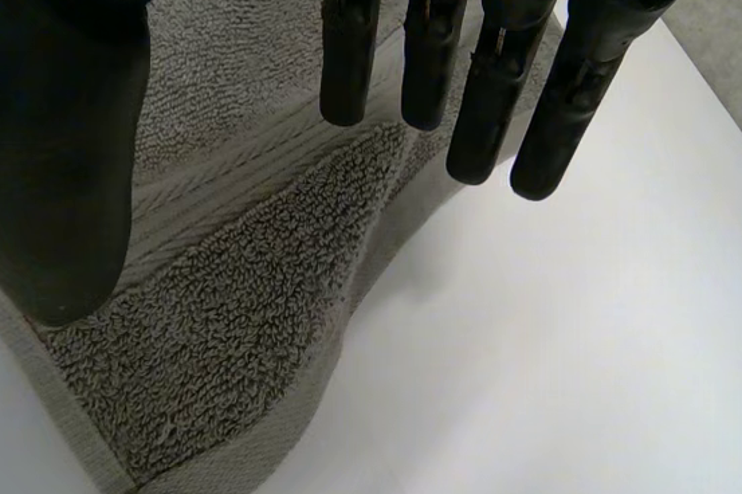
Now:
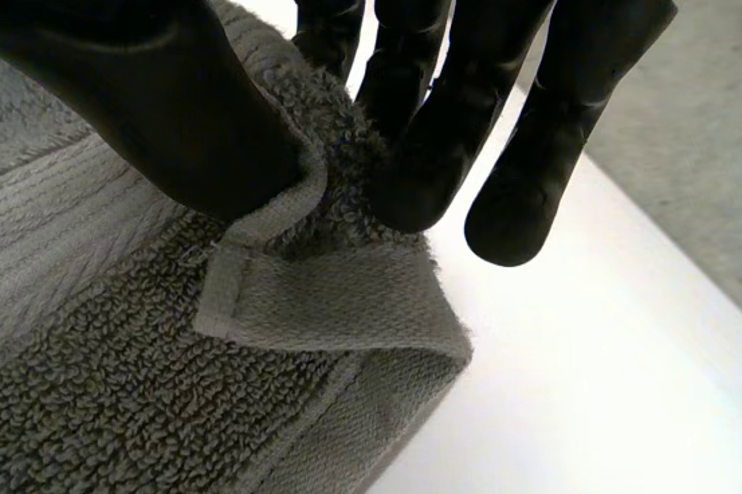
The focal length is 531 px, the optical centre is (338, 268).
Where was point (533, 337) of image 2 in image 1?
[638, 252]
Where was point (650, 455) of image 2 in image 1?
[717, 359]
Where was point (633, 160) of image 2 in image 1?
out of view
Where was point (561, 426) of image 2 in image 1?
[651, 324]
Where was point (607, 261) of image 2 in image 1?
[710, 193]
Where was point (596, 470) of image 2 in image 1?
[673, 361]
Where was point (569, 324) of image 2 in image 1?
[668, 245]
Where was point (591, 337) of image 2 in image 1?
[685, 259]
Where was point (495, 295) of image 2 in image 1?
[611, 214]
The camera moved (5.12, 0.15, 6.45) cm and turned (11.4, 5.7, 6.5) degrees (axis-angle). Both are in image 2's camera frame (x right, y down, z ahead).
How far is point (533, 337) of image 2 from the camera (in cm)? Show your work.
Same point in image 1: (638, 252)
Lens distortion: small
With the camera's turn undone = (638, 252) rotated by (-11.4, -5.7, -6.5) degrees = (576, 327)
Disparity in x = 576 − 533 = 43 px
Pixels from centre = 576 − 338 = 238 px
Depth = (focal length × move right − pixels from centre × move ahead) / disparity = (531 × 5.12 − 238 × 6.45) / 43 = (2718.72 − 1535.1) / 43 = 1183.62 / 43 = 27.5 cm
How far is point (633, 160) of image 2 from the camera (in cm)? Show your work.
Same point in image 1: out of view, so can't triangulate
Depth ≈ 49.8 cm
